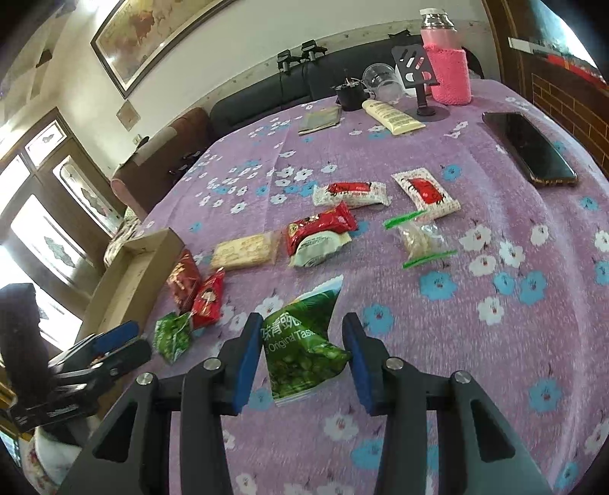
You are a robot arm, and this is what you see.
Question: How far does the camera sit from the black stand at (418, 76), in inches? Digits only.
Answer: 9.9

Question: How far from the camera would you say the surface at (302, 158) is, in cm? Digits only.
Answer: 33.4

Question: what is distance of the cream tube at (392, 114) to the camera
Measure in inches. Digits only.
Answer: 11.5

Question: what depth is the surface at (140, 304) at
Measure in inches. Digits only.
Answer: 9.8

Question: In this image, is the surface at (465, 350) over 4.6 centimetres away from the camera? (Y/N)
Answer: Y

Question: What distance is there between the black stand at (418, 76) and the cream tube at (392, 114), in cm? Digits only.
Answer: 8.8

